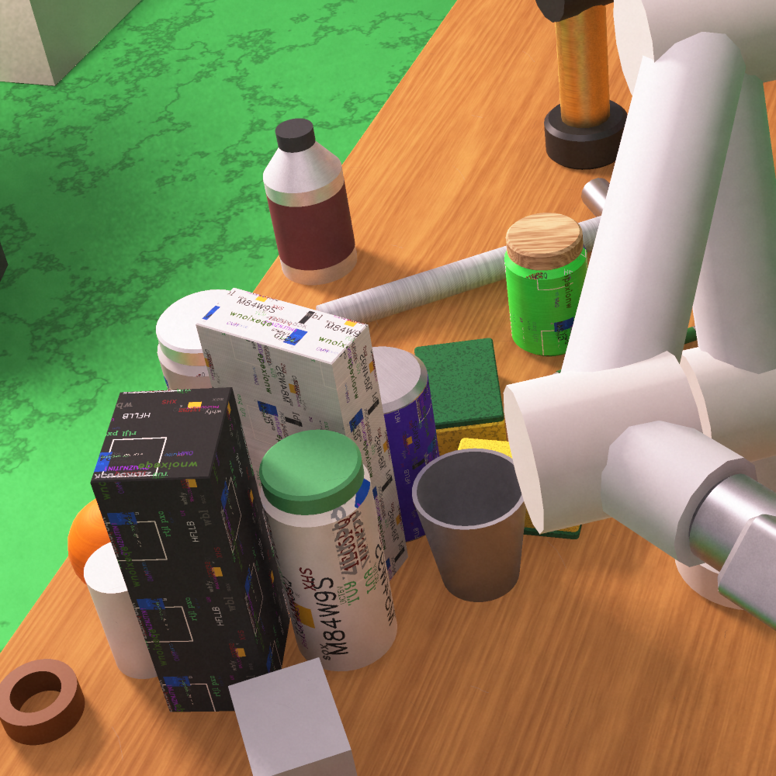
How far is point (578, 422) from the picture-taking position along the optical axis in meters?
0.692

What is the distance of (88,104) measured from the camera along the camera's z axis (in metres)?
2.971

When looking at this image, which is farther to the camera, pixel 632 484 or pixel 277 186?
pixel 277 186

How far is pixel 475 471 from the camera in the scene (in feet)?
3.198

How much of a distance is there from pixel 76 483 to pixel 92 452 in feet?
0.208

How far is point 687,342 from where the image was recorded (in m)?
1.137

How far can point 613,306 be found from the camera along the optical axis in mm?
728

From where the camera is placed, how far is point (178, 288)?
96.69 inches

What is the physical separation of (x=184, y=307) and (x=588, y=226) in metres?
0.349

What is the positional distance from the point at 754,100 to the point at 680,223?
0.384ft

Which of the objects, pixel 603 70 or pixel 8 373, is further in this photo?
pixel 8 373

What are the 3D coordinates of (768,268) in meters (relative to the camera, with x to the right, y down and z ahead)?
(0.209, -0.065, 0.841)

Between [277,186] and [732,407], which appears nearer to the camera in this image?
[732,407]

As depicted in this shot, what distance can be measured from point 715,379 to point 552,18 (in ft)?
1.666

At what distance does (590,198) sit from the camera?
4.162 feet

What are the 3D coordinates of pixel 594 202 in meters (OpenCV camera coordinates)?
(0.170, -0.152, 1.263)

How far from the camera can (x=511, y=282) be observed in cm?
111.7

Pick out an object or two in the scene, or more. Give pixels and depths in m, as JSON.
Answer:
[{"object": "cup", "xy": [470, 501], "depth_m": 0.987}, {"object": "bottle", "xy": [309, 207], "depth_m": 1.210}]
